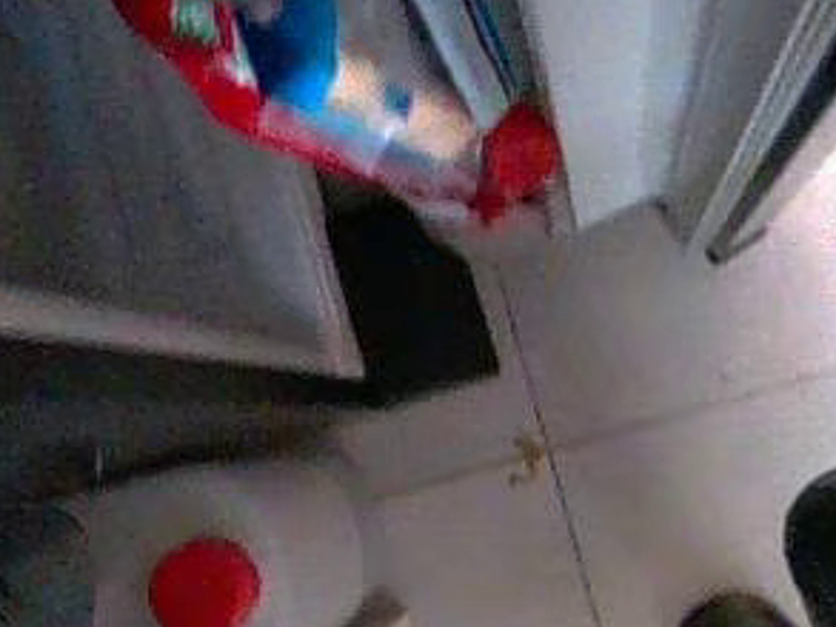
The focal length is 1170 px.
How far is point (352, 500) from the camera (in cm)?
67.8
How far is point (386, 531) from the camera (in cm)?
70.8
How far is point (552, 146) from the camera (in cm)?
40.7
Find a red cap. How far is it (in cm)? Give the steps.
Position in the image: (206, 591)
Edge pixels: (149, 589), (261, 589)
Span in the image = 261 - 149 = 112 px
Physical span ~ 4.8 cm
Distance = focal length * physical span / span in the image = 1170 * 4.8 / 112 = 50.1 cm
